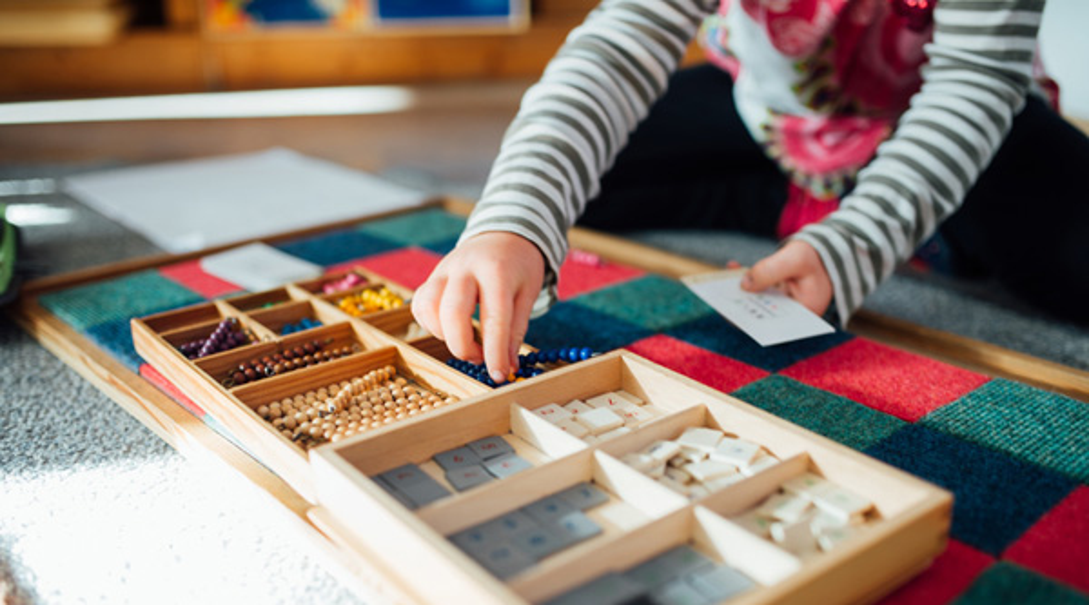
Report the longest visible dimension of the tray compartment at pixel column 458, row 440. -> 9.2 cm
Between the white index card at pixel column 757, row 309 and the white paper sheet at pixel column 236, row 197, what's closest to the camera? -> The white index card
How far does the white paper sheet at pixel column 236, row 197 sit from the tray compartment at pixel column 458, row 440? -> 56.9 cm
